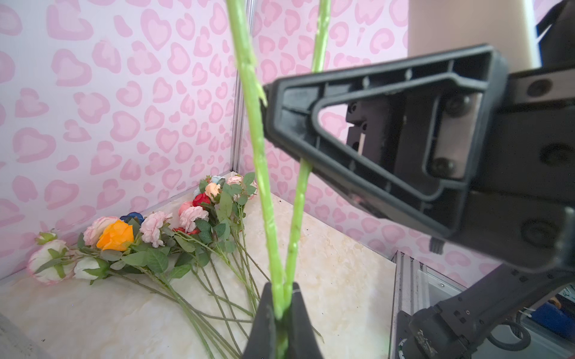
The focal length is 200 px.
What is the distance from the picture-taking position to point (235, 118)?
2.706 feet

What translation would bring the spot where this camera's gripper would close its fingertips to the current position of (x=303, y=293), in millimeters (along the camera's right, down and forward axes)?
(60, 216, 410)

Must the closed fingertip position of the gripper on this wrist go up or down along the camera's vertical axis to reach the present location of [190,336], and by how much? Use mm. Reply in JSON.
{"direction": "down", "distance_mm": 233}

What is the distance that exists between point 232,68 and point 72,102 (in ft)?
1.524

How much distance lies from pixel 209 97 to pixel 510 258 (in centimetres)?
75.6

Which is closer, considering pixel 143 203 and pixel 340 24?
pixel 340 24

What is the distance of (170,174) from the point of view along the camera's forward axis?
67.5 centimetres

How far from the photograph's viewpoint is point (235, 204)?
0.619m

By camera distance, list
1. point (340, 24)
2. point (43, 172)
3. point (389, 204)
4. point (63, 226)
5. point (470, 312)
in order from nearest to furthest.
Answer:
point (389, 204)
point (470, 312)
point (43, 172)
point (63, 226)
point (340, 24)

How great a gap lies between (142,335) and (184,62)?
61.8cm

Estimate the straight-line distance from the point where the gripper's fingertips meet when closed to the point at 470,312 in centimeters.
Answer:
42.1

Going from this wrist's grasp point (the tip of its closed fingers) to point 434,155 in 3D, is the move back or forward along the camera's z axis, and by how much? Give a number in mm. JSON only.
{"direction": "back", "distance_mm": 18}

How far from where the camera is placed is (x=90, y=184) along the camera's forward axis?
1.613 feet

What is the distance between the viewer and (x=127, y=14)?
17.12 inches

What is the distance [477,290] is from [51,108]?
838mm

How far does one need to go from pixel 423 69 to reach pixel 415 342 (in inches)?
19.56

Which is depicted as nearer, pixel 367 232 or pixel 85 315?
pixel 85 315

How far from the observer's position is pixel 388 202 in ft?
0.222

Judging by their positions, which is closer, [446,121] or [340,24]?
[446,121]

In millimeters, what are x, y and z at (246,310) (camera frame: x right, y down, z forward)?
(-72, 269, 439)

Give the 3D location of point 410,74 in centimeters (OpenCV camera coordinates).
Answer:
(4.3, -3.2, 6.6)

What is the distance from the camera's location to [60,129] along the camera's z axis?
16.20 inches

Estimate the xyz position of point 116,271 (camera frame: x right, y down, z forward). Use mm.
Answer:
(-353, 188, 437)

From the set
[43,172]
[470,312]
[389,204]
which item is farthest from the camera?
[43,172]

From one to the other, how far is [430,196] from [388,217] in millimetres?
16

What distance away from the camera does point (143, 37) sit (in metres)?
0.472

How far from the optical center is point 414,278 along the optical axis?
0.613 metres
